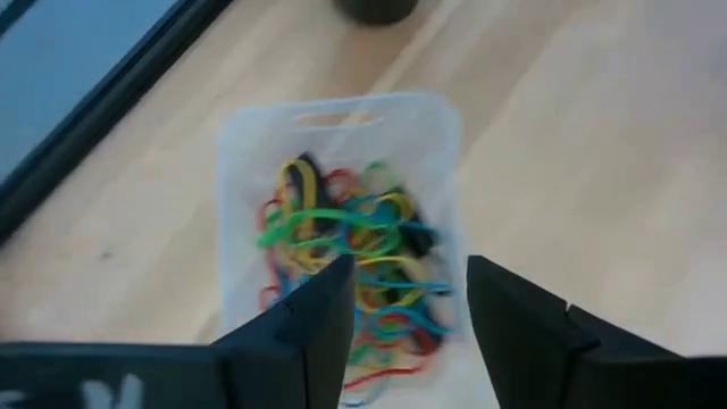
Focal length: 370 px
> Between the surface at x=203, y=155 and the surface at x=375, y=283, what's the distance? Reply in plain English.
The direct distance between the surface at x=203, y=155 and the surface at x=375, y=283 works out to 16.8 cm.
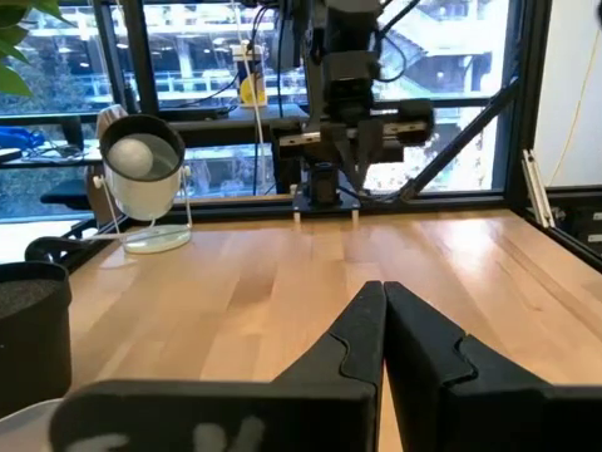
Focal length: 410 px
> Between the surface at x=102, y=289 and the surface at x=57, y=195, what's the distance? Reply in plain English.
The direct distance between the surface at x=102, y=289 and the surface at x=57, y=195 works out to 301.7 cm.
